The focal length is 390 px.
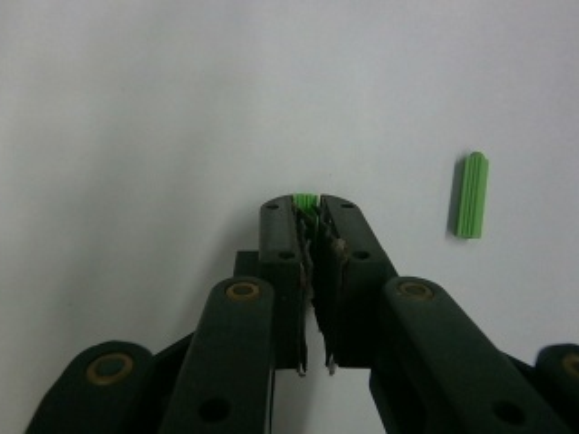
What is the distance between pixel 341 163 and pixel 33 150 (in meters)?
0.09

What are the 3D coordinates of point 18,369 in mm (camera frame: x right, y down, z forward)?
(-77, 44, 107)

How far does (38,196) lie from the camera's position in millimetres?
111

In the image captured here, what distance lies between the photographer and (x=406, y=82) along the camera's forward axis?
0.13 metres

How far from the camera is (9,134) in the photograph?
0.11 metres

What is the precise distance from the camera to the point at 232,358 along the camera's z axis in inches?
2.23

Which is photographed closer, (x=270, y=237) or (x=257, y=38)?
(x=270, y=237)

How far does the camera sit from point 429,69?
0.417 ft

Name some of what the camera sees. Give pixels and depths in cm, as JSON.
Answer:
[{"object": "small green ribbed plug", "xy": [303, 199], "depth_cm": 12.0}]

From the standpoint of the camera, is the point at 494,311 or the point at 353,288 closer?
the point at 353,288

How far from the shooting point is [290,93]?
0.12 meters

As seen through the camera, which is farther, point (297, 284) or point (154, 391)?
point (297, 284)

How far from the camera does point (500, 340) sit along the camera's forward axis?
123 mm

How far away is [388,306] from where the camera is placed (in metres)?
0.07

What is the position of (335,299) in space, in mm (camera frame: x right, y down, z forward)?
(9, 17, 81)

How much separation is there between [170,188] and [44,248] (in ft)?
0.13

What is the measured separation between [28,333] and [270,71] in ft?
0.35

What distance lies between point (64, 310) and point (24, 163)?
0.04 metres
